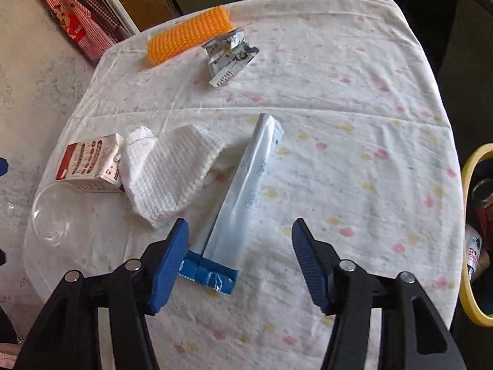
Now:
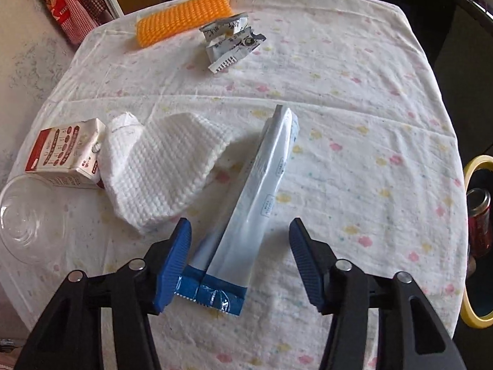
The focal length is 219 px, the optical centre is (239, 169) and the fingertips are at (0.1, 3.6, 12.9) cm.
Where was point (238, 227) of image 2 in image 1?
[226, 219]
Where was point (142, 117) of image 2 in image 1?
[156, 130]
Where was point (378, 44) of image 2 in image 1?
[371, 41]
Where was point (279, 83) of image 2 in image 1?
[272, 91]
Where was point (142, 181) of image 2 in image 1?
[154, 184]
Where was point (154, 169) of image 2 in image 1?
[164, 173]
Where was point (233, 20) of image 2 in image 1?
[230, 35]
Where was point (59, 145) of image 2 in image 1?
[85, 157]
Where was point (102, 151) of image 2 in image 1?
[122, 160]
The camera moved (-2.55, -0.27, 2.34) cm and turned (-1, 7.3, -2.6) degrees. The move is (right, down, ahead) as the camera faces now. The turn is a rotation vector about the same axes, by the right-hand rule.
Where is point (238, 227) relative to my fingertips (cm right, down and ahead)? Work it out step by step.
Match in image 1: (226, 219)
Lens distortion: small
Without the rotation = (226, 219) rotated by (1, -7.3, 2.6) degrees = (196, 214)
Parallax in x = 196 - 238 = -42 px
Pixels from centre = 196 - 239 = -43 px
Depth = (focal length × move right - pixels from centre × move ahead) / parallax = (219 × (-2.55) - (-43) × 2.34) / (-42) = (-558.45 - (-100.62)) / (-42) = -457.83 / (-42) = 10.9 cm
Right of the camera = (x - centre x) × depth / focal length = (238 - 239) × 10.9 / 219 = 0.0 cm
Down from the camera = (y - centre y) × depth / focal length = (227 - 169) × 10.9 / 219 = 2.9 cm
From the fingertips = (right, down, depth) - fingertips = (0.0, 2.9, 10.9) - (0.1, 3.6, 12.9) = (-0.1, -0.7, -2.0) cm
Between the fingers? maybe
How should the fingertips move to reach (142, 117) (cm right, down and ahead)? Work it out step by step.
Match in image 1: (156, 130)
Lens distortion: too large to triangulate
Depth by eye ≈ 19.0 cm
Right of the camera ≈ -9.2 cm
Down from the camera ≈ -5.0 cm
From the fingertips = (right, down, depth) - fingertips = (-9.2, -5.0, 19.0) - (0.1, 3.6, 12.9) = (-9.3, -8.6, 6.1) cm
Between the fingers? no
